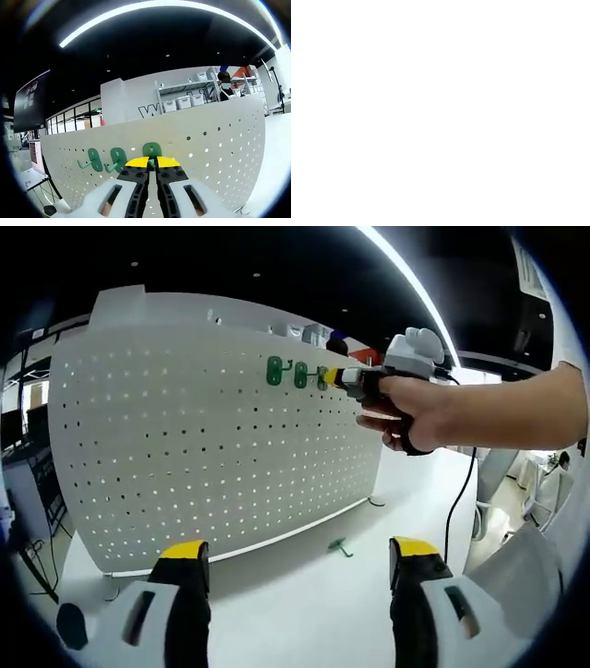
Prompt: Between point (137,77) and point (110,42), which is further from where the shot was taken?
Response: Point (137,77)

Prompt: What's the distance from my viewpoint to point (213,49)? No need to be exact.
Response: 2.0 meters

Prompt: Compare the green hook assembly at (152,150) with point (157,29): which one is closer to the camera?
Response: The green hook assembly at (152,150)

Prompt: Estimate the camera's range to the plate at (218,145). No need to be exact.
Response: 0.1 meters

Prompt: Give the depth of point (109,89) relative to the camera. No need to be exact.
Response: 2.7 meters

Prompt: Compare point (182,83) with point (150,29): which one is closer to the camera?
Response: Point (150,29)

